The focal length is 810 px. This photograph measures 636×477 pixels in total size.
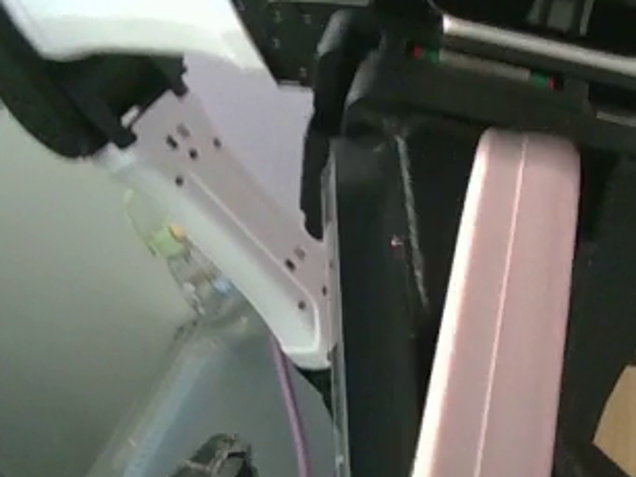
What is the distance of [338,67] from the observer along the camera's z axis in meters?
0.166

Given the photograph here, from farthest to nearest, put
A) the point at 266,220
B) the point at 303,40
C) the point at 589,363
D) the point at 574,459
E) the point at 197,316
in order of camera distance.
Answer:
the point at 197,316 > the point at 266,220 > the point at 303,40 > the point at 589,363 > the point at 574,459

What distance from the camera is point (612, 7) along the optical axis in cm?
12.4

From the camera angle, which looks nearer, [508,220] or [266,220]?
[508,220]

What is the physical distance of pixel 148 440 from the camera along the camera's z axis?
964 millimetres

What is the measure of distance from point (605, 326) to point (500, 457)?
0.064m

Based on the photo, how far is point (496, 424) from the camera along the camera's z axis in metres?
0.083

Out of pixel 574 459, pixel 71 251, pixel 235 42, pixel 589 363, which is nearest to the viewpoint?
pixel 574 459

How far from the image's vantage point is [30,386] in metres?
1.348

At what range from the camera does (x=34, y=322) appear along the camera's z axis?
1.237 meters

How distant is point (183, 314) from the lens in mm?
1125

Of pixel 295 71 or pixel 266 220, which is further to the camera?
pixel 266 220

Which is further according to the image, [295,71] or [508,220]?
[295,71]

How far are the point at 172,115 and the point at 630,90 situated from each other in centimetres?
36.5

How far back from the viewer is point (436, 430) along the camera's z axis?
0.274 feet

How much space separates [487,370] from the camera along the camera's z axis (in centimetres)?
8.6

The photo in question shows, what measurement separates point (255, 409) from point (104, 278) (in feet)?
1.204

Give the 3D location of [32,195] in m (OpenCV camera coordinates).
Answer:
(-0.363, -0.056, 1.071)

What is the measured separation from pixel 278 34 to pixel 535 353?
0.721 feet

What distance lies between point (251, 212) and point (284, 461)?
0.333m

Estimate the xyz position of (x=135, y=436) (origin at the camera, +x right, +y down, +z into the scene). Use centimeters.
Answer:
(-21.2, 23.1, 98.7)

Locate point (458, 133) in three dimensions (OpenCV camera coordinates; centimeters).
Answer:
(2.6, -1.9, 14.4)

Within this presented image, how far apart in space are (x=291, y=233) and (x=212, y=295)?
19.12 inches
